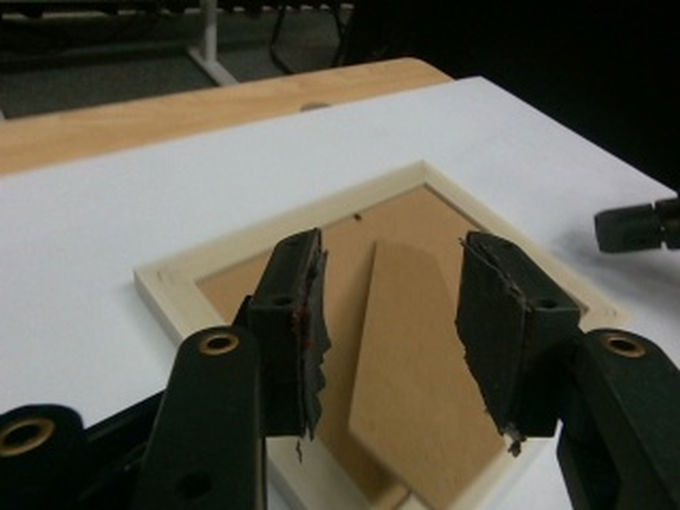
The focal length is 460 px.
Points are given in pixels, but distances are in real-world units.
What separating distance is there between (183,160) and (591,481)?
1.164 feet

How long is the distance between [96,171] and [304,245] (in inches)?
11.58

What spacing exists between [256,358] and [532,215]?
387mm

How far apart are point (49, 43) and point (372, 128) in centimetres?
172.5

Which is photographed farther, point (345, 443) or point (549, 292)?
point (345, 443)

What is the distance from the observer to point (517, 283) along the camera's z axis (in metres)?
0.083

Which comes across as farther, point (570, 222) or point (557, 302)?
point (570, 222)

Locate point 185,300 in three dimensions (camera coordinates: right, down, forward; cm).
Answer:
(-8.4, 2.5, 25.5)

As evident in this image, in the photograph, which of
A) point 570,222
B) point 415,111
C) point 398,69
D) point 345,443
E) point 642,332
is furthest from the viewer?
point 398,69

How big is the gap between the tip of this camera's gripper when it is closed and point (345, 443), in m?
0.134

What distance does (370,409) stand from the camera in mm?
174

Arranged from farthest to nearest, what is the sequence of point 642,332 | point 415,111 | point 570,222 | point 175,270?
1. point 415,111
2. point 570,222
3. point 642,332
4. point 175,270

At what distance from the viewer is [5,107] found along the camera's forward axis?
54.54 inches

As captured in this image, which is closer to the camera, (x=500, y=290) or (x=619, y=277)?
(x=500, y=290)

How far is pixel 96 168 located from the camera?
1.106ft

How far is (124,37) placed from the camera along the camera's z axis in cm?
185.0

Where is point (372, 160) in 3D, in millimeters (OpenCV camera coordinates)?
(30, -86, 418)

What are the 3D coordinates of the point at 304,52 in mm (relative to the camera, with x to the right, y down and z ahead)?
(-157, -919, 2089)

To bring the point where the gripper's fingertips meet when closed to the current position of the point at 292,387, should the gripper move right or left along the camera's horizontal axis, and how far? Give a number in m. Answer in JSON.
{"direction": "left", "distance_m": 0.021}

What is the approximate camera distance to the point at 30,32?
1.678 metres

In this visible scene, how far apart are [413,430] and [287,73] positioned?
1934mm

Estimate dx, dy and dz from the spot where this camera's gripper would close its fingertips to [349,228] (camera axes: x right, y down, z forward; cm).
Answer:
(-0.6, -2.0, 21.0)

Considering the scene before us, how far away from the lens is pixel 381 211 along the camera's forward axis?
34.1cm

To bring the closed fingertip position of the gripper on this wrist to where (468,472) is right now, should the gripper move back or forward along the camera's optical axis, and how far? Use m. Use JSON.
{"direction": "forward", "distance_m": 0.046}

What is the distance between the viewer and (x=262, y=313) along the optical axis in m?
0.077

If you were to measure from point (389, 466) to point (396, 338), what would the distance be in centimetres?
7.3

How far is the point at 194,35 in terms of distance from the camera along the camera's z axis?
1992mm
